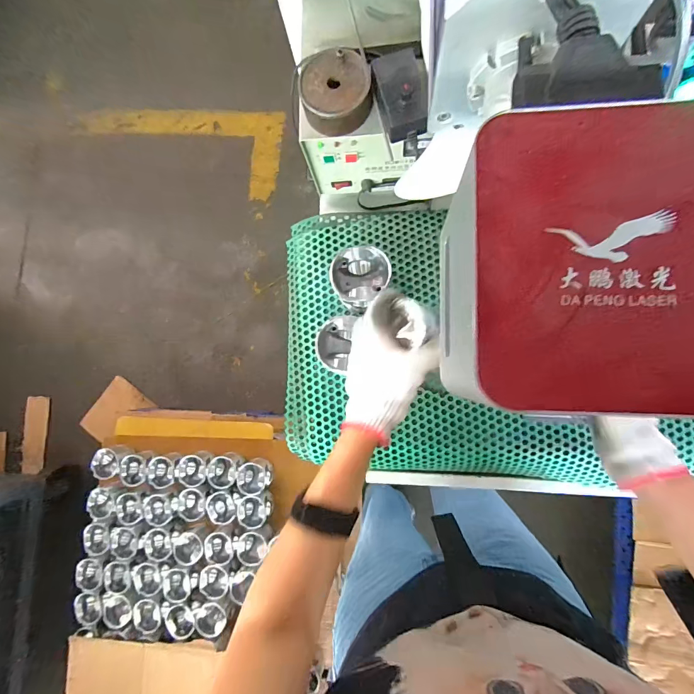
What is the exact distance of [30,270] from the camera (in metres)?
1.423

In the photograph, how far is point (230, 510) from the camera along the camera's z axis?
935 mm

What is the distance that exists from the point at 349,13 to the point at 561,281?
1.570 ft

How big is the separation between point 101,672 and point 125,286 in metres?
1.186

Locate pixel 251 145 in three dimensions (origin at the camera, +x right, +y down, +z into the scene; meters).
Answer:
(-0.354, -0.746, 1.354)

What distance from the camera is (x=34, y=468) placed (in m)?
1.345

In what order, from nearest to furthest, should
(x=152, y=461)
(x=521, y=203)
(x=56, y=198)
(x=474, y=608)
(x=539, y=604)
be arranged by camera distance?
(x=521, y=203), (x=474, y=608), (x=539, y=604), (x=152, y=461), (x=56, y=198)

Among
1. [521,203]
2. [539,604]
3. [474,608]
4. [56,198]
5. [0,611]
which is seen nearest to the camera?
[521,203]

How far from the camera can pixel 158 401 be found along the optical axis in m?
1.405

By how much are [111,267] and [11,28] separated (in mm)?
1062

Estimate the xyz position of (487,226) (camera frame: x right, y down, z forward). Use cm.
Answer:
(5.4, -4.7, 14.2)

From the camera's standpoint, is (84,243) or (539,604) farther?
(84,243)

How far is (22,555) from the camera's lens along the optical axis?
1131 mm

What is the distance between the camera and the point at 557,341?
13.9cm

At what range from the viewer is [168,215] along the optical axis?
1.392m

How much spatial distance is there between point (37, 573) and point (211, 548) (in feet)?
2.400

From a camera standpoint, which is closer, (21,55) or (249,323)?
(249,323)

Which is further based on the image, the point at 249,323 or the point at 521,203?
the point at 249,323

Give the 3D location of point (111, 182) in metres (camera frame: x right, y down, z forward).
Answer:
(-0.934, -0.649, 1.446)

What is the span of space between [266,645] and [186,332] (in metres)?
1.271

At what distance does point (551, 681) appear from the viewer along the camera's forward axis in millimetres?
210

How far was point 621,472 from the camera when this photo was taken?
34.4 cm

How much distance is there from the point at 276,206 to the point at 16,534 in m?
1.377
